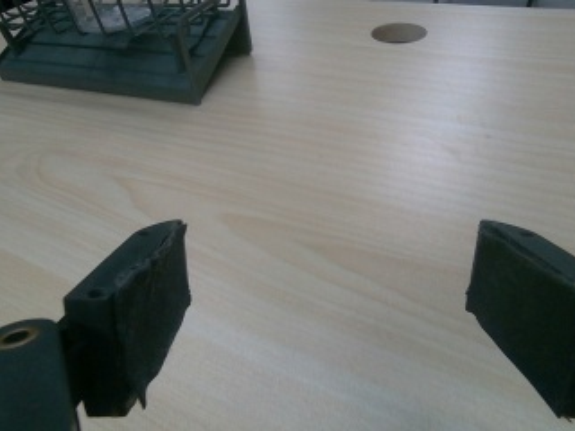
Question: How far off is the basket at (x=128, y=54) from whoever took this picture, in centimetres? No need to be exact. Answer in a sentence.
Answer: The camera sees the basket at (x=128, y=54) at a depth of 33cm.

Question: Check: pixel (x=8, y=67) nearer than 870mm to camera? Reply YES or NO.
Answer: YES

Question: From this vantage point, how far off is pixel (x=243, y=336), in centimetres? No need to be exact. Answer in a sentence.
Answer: In camera coordinates, pixel (x=243, y=336) has a depth of 16cm.

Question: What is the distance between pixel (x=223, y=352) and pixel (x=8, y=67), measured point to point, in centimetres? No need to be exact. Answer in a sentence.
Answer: Measured point to point, pixel (x=223, y=352) and pixel (x=8, y=67) are 37cm apart.

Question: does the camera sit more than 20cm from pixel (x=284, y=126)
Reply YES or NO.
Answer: YES

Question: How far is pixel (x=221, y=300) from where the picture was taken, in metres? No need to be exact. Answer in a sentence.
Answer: The distance from the camera to pixel (x=221, y=300) is 0.17m.

